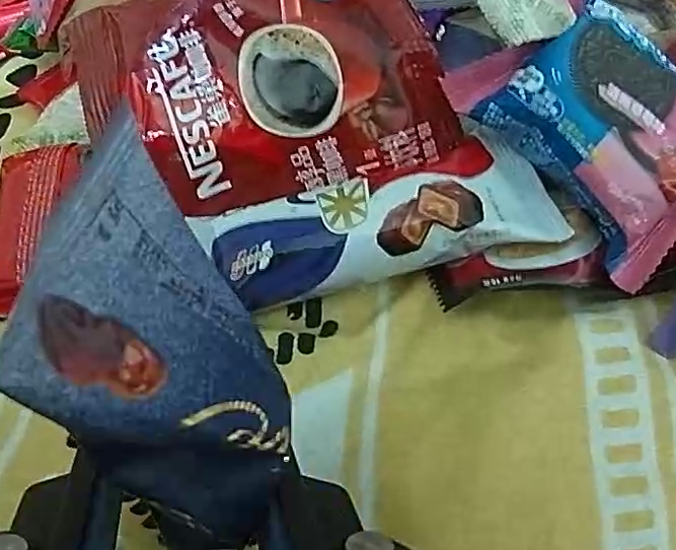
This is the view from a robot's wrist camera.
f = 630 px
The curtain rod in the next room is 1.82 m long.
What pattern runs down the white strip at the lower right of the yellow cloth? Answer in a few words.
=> A column of yellow rectangles, like film strip holes
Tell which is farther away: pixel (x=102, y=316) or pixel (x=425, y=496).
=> pixel (x=425, y=496)
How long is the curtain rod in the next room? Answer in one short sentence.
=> The curtain rod is 1.82 m long.
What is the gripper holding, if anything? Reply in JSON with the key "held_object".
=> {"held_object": "dark blue pyramid-shaped packet"}
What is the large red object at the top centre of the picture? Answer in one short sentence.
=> It is a red Nescafé coffee packet.
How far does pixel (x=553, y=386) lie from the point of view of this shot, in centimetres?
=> 15
